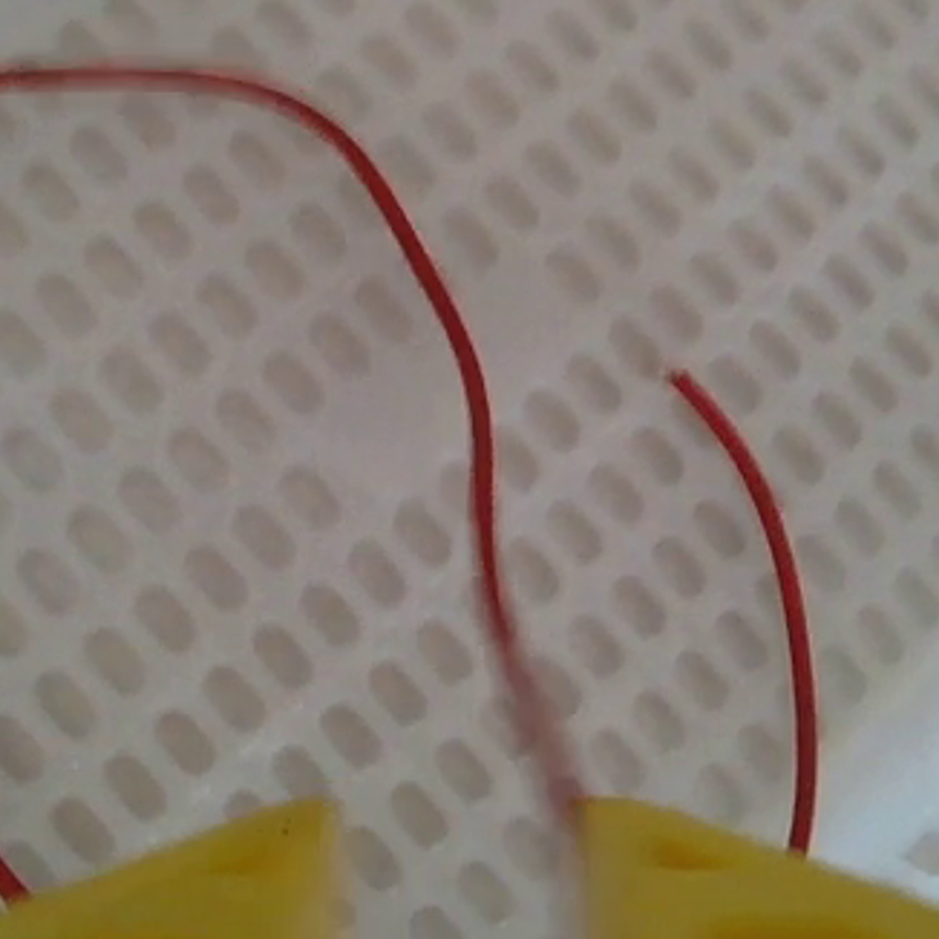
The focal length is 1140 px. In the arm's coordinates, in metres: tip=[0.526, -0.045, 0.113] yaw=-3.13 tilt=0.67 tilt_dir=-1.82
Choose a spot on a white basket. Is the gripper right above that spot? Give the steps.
White basket: pixel (902, 93)
Spot straight below the gripper: (355, 770)
Error right in the image ≈ 0.097 m
Error up in the image ≈ 0.115 m
Image right, in the arm's axes = (cos(yaw), sin(yaw)) = (cos(-3.13), sin(-3.13)) = (-1.000, -0.012)
Image up, in the arm's axes = (-sin(yaw), cos(yaw)) = (0.012, -1.000)
Move = error right × image right + error up × image up = 0.097 × (-1.000, -0.012) + 0.115 × (0.012, -1.000) = (-0.096, -0.116) m
Goal = tip + move = (0.526, -0.045) + (-0.096, -0.116) = (0.430, -0.161) m
Distance to move = √((-0.096)² + (-0.116)²) = 0.151 m
Lined up (within 0.02 m)? 0.151 ≥ 0.02, so no
